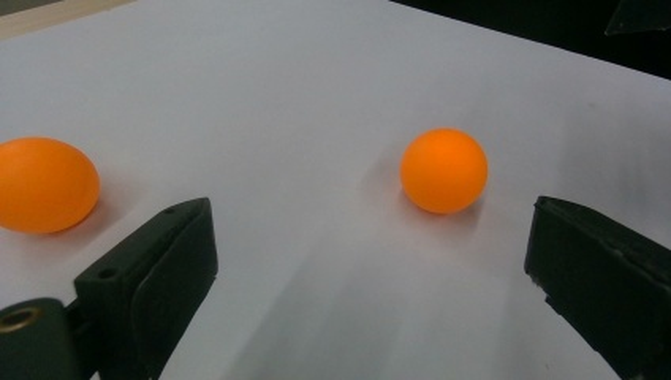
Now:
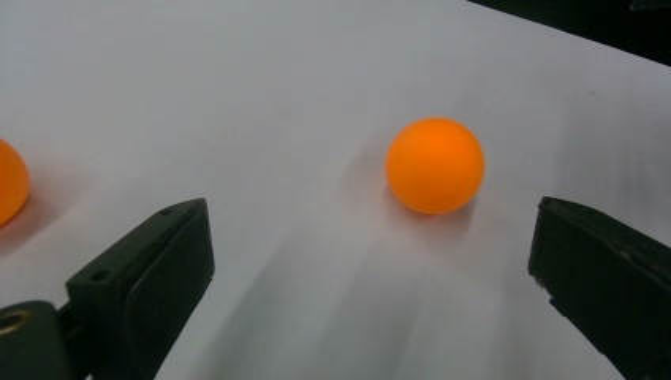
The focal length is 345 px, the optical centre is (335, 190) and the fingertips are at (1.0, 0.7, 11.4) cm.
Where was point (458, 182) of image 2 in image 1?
[464, 185]
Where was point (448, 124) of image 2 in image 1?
[456, 134]
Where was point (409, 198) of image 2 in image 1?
[421, 200]
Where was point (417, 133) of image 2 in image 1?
[427, 141]
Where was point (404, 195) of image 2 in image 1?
[417, 197]
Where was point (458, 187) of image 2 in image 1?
[464, 189]
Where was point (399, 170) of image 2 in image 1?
[412, 175]
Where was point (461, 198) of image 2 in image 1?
[467, 199]
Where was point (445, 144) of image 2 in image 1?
[452, 152]
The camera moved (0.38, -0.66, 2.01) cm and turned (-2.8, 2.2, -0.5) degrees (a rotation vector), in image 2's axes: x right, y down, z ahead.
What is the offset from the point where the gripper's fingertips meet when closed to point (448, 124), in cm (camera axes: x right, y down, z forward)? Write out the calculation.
Match in image 1: (456, 134)
Lens distortion: small
Corrected for the turn = (456, 134) rotated by (2.8, -2.2, 0.5) degrees = (443, 118)
Disparity in y = 118 - 124 = -6 px, too small to triangulate
Depth ~ 13.5 cm
Right of the camera = (x - centre x) * depth / focal length = (448 - 335) * 13.5 / 345 = 4.4 cm
Down from the camera = (y - centre y) * depth / focal length = (124 - 190) * 13.5 / 345 = -2.6 cm
From the fingertips = (right, down, depth) - fingertips = (4.4, -2.6, 13.5) - (1.0, 0.7, 11.4) = (3.4, -3.3, 2.1) cm
Between the fingers? no
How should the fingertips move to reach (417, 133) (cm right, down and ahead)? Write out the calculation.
Match in image 1: (427, 141)
Lens distortion: small
Corrected for the turn = (427, 141) rotated by (2.8, -2.2, 0.5) degrees = (414, 125)
Disparity in y = 125 - 133 = -8 px, too small to triangulate
Depth ~ 13.4 cm
Right of the camera = (x - centre x) * depth / focal length = (417 - 335) * 13.4 / 345 = 3.2 cm
Down from the camera = (y - centre y) * depth / focal length = (133 - 190) * 13.4 / 345 = -2.2 cm
From the fingertips = (right, down, depth) - fingertips = (3.2, -2.2, 13.4) - (1.0, 0.7, 11.4) = (2.2, -2.9, 2.0) cm
Between the fingers? no
